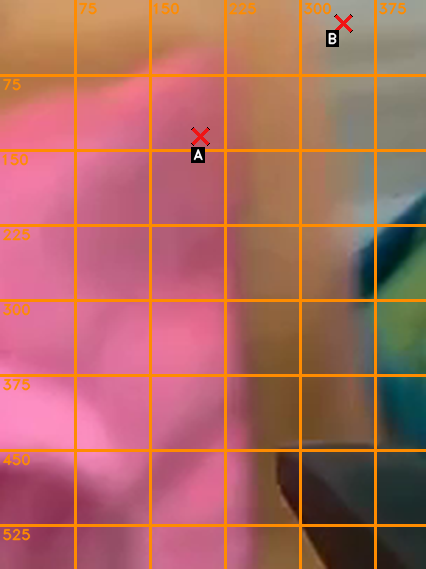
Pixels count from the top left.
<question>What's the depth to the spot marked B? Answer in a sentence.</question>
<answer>In this image, the depth of the spot marked B is roughly 301mm.</answer>
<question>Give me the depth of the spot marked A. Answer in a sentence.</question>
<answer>The distance from the camera to the spot marked A is 279mm.</answer>
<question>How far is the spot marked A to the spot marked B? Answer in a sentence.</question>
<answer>The actual distance between the spot marked A and the spot marked B is close to 66mm.</answer>
